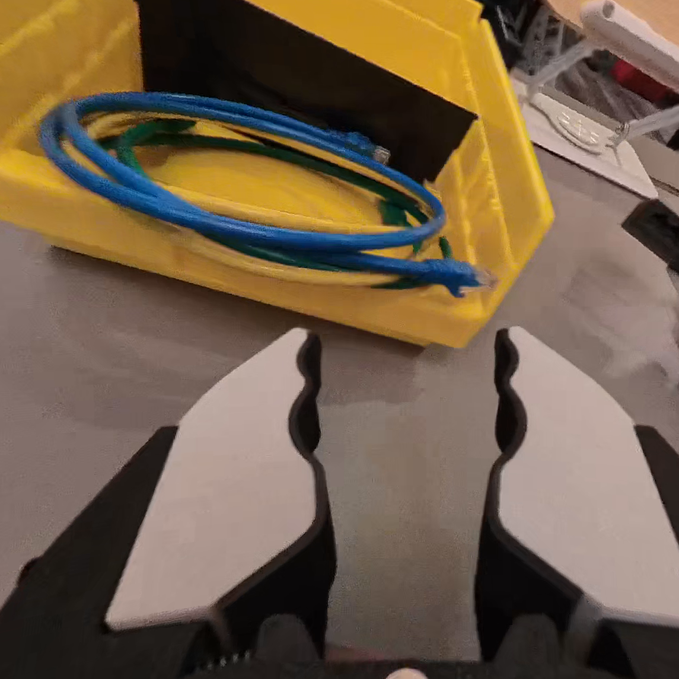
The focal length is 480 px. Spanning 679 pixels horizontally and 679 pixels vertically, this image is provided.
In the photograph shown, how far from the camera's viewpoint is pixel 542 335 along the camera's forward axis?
311mm

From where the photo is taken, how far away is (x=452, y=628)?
0.576ft

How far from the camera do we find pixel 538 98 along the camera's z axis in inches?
23.87

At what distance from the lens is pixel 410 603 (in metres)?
0.18

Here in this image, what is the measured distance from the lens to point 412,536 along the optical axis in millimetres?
196

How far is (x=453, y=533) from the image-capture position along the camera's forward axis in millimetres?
201

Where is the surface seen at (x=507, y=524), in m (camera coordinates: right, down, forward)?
(0.026, 0.028, 0.067)

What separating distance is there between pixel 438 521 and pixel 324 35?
0.38 m

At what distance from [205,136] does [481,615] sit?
29.8 cm

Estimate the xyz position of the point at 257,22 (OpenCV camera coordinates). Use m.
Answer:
(-0.039, -0.167, 0.280)

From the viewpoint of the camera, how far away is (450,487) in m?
0.22

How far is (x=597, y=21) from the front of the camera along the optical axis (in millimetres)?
409

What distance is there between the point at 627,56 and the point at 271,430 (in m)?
0.53

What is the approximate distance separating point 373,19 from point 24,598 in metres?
0.43

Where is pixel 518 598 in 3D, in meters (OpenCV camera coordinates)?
(0.027, 0.039, 0.065)

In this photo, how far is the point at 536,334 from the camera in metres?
0.31
